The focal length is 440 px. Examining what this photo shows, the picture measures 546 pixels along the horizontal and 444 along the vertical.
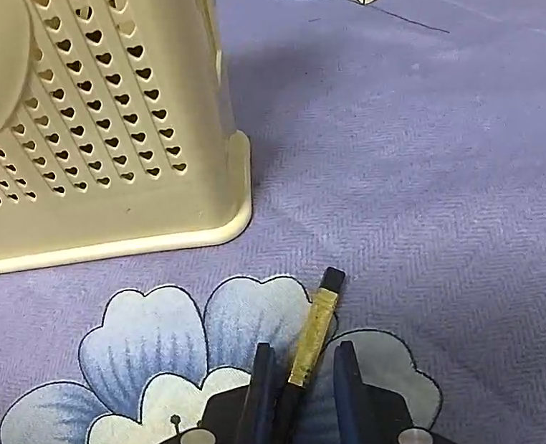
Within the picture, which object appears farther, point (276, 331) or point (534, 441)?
point (276, 331)

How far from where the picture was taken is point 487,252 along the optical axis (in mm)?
139

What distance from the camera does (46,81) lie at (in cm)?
10.4

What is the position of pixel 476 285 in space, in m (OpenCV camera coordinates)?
(0.066, 0.020, 0.132)

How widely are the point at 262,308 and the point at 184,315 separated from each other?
0.087 feet

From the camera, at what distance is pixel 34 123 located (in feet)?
0.374

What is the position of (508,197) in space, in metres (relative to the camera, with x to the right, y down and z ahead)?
(0.089, -0.010, 0.151)

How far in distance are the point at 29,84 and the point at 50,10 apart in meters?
0.025

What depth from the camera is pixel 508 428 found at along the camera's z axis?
10.1 centimetres

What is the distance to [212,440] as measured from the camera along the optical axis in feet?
0.252

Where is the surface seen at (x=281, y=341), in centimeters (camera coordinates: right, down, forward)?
(0.3, 3.7, 13.3)

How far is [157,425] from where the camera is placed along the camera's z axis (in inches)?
4.75

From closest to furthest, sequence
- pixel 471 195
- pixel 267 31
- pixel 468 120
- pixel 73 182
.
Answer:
1. pixel 73 182
2. pixel 471 195
3. pixel 468 120
4. pixel 267 31

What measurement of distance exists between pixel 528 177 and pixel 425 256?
0.196 feet

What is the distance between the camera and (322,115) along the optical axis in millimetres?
198

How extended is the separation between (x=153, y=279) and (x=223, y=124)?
0.060 meters

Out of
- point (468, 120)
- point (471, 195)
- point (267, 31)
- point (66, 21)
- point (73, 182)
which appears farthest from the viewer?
point (267, 31)

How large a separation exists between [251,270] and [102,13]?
9.5cm

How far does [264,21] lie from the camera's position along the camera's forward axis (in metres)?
0.269

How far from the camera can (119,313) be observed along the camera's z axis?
14.7 cm

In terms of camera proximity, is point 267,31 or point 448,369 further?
point 267,31

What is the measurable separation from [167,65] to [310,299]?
0.083 meters

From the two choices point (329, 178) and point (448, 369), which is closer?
point (448, 369)
